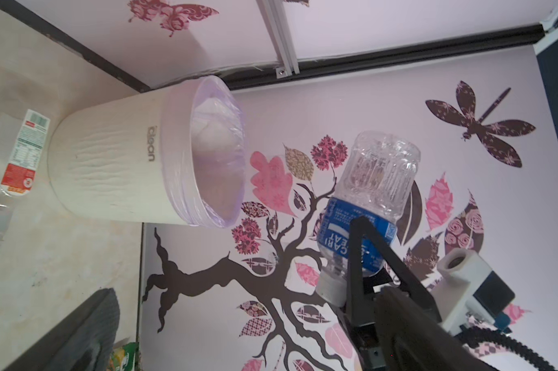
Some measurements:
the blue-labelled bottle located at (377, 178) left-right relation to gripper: Right
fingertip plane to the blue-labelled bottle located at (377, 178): 157 millimeters
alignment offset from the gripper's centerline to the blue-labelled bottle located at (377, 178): 128 millimeters right, then 51 millimeters down
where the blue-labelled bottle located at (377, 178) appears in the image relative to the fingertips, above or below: Above
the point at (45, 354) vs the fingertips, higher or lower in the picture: Lower
